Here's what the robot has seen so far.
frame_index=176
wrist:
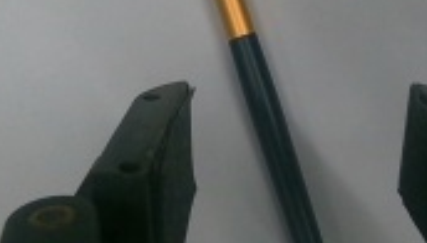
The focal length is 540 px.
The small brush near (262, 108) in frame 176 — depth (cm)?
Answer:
13.5 cm
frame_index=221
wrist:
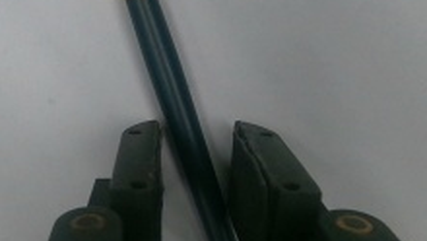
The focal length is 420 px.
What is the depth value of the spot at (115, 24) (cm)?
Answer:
10.6 cm
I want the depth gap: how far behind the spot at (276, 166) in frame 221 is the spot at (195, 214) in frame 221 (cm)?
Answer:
3.1 cm
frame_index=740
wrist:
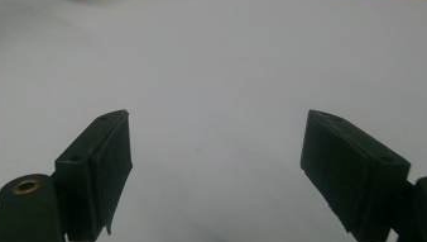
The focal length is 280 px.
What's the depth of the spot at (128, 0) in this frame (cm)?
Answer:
35.1 cm
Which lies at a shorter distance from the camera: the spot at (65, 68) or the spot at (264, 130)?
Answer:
the spot at (264, 130)
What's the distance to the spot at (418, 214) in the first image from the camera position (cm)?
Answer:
9.6 cm
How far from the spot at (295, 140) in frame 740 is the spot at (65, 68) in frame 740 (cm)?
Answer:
20.7 cm
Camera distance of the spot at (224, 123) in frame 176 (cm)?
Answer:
14.1 cm
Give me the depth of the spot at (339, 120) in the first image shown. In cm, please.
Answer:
14.0 cm
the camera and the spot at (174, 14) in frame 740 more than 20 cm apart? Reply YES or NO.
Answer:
YES
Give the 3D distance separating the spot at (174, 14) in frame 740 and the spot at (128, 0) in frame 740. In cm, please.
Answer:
8.1 cm
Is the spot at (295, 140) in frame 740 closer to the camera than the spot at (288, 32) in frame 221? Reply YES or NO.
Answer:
NO
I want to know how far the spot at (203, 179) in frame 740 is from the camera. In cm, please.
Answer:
16.1 cm
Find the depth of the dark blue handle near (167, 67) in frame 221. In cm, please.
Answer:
10.3 cm
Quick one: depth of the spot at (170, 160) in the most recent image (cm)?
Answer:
17.0 cm
